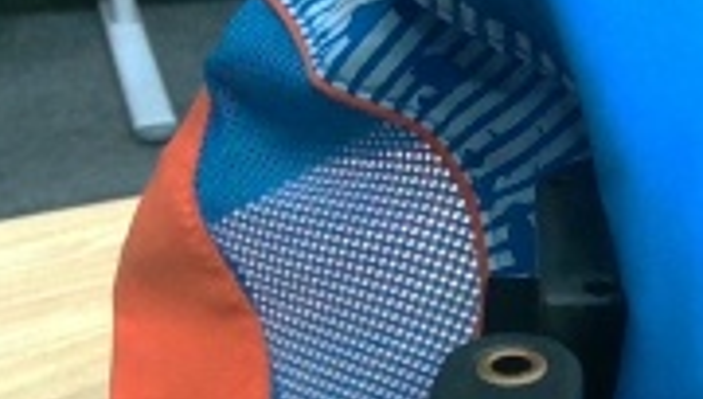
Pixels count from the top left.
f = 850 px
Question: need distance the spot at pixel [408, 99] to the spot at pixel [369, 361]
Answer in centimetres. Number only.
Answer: 3.6

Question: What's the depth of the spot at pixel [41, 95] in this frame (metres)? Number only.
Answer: 1.630

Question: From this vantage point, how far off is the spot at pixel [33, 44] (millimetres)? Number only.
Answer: 1749

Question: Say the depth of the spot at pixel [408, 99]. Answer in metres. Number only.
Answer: 0.118

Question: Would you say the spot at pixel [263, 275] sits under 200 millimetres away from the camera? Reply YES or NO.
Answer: YES

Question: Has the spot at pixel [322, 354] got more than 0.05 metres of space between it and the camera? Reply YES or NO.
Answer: YES

